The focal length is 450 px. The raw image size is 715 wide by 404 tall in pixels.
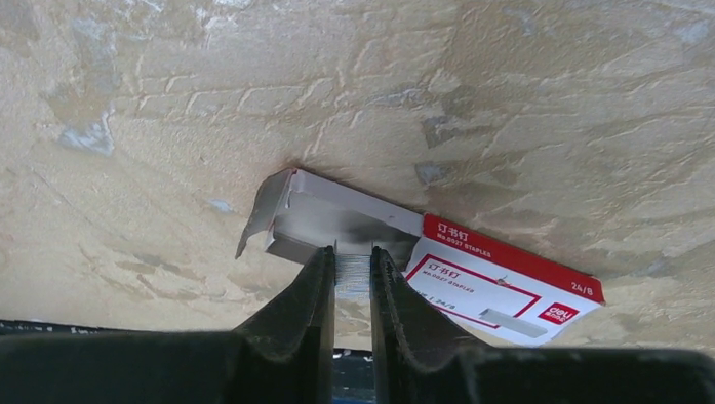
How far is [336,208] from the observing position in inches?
5.48

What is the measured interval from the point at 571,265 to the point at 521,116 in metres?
0.07

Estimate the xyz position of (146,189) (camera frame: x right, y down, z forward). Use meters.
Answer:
(-0.075, -0.005, 0.158)

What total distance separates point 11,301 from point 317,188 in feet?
0.77

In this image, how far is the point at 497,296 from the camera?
15.2 centimetres

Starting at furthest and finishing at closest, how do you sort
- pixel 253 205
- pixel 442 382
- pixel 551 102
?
pixel 253 205 → pixel 551 102 → pixel 442 382

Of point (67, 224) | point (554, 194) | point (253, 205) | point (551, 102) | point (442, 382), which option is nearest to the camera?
point (442, 382)

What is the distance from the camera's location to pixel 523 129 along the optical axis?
11.5 cm

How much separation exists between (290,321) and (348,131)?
5.9 centimetres

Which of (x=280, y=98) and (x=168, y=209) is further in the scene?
(x=168, y=209)

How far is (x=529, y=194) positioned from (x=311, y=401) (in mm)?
93

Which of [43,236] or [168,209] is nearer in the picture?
[168,209]

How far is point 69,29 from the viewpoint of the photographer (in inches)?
4.52

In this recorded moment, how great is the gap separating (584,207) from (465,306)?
53 millimetres

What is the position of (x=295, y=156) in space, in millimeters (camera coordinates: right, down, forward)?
(-19, -14, 135)

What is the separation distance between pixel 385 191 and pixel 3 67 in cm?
11.7

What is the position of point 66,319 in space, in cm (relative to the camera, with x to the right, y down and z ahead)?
(-17.5, 7.1, 26.5)

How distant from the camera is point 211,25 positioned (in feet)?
0.35

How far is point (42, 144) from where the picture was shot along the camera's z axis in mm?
150

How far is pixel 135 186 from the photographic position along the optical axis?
0.521 feet

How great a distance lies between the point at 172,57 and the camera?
0.12m

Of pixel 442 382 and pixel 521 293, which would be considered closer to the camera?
pixel 442 382

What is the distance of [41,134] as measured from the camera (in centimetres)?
14.7
